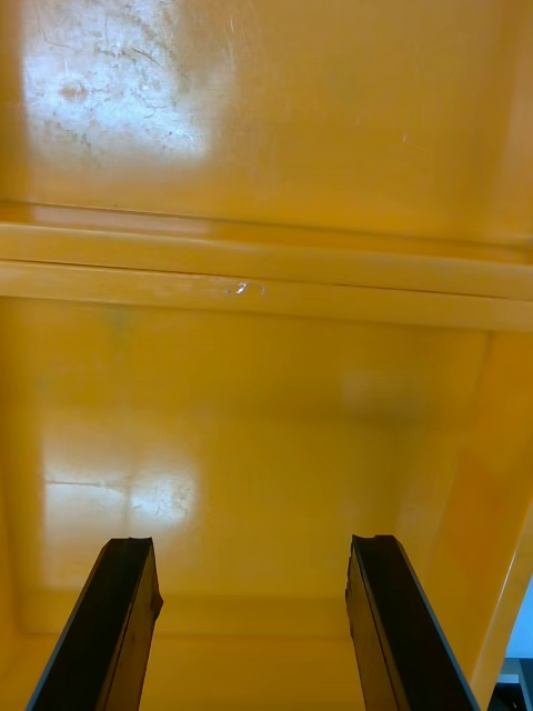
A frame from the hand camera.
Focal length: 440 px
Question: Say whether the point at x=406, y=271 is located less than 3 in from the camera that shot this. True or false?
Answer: False.

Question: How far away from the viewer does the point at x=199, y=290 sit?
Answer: 7.4 in.

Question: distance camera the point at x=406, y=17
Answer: 8.3 in.

